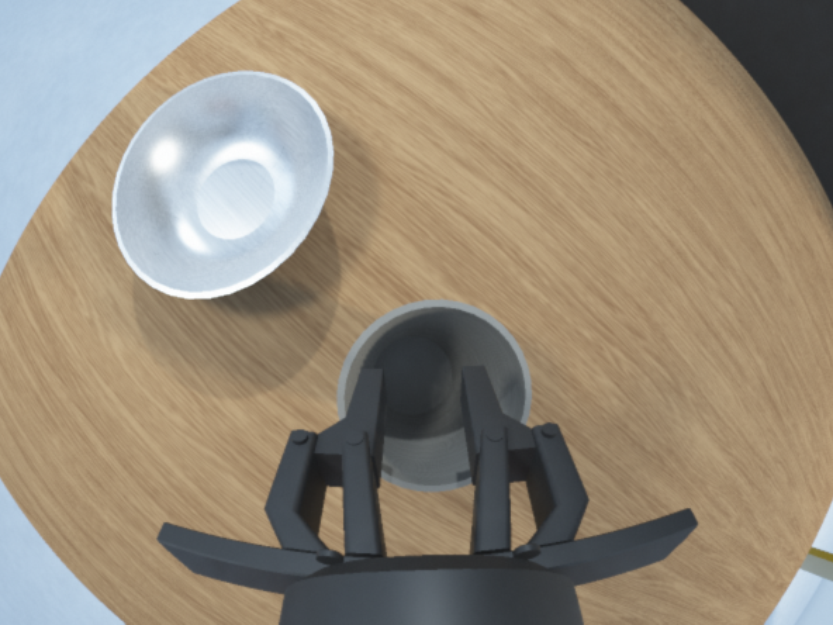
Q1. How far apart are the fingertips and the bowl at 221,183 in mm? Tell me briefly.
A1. Approximately 209 mm.

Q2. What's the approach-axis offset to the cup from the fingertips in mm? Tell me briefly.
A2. Close to 86 mm.

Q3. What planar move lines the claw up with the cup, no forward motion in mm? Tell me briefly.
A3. Approximately 8 mm right and 76 mm down.

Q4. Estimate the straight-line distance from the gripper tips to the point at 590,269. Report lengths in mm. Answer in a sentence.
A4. I'd put it at 198 mm.

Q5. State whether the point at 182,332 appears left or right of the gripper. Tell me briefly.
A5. Hmm, left.

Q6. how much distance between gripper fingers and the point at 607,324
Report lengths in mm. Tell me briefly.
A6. 200 mm from the fingertips.

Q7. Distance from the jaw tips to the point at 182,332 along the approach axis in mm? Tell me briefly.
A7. Roughly 88 mm ahead of the tips.

